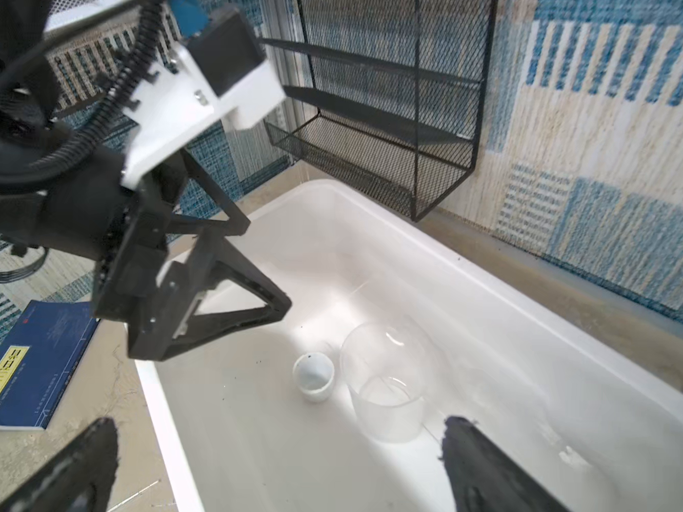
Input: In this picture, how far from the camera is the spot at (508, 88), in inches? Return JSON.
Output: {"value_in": 17.6}
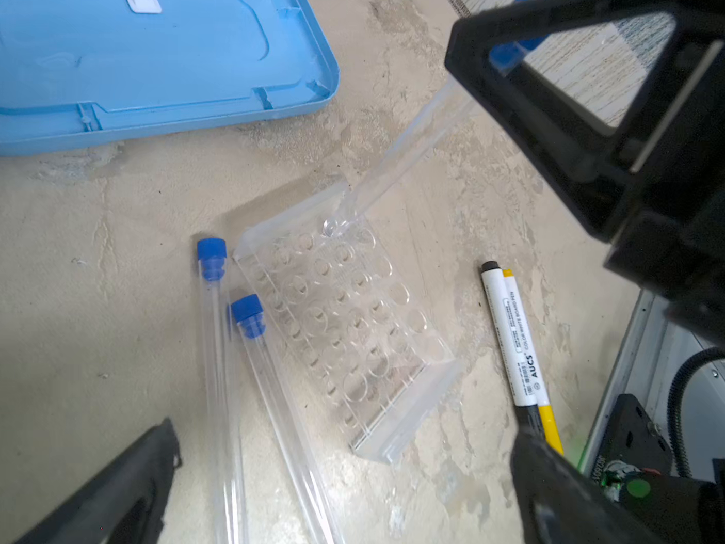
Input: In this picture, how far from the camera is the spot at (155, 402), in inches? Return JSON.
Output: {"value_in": 6.5}
